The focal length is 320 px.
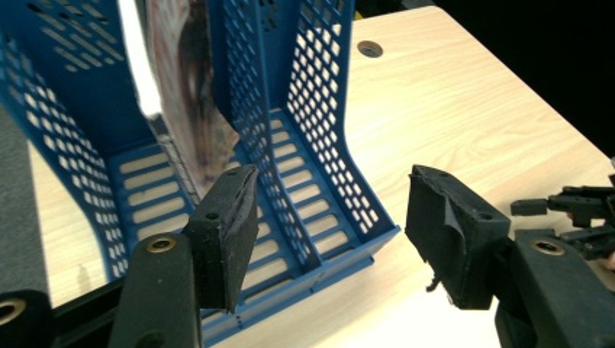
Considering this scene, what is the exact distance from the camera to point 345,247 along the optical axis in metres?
0.385

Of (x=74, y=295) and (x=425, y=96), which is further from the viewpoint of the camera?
(x=425, y=96)

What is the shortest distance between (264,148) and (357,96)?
254 millimetres

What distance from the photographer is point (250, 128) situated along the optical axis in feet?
1.184

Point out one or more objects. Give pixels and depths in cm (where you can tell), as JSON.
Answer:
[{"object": "rack", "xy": [319, 145], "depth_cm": 41.0}, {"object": "magazine", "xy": [180, 93]}]

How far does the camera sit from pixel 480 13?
54.20 inches

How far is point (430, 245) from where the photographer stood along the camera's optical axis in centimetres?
9.3

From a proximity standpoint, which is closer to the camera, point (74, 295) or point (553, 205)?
point (74, 295)

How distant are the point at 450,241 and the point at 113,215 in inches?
14.04

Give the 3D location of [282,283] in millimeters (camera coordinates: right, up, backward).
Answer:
(-29, -123, -353)

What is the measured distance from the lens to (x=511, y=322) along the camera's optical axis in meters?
0.066

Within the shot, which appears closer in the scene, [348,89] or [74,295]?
[74,295]

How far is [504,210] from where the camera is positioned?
446 mm

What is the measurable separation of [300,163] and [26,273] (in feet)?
3.107

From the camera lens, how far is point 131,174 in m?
0.395

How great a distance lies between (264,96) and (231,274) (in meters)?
0.217

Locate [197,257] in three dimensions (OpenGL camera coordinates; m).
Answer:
(-0.026, -0.020, -0.074)

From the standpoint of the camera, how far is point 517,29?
1251 mm
